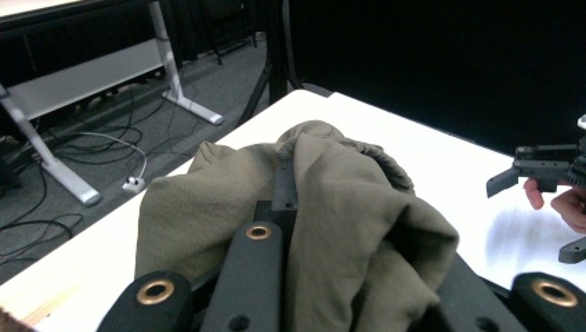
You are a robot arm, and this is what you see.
(1) Depth to the cloth at <346, 213>, please.
Solution: It's about 2.5 in away.
(2) From the camera, how far is pixel <564, 150>?
Solution: Pixel <564, 150> sits about 12.9 in away.
(3) What's the range from the camera to pixel <69, 62>?
Solution: Its depth is about 59.2 in.
(4) Give me the range from the camera to pixel <271, 293>.
Solution: About 2.3 in.
(5) Camera-to-pixel <375, 91> range?
Solution: It's 44.7 in away.
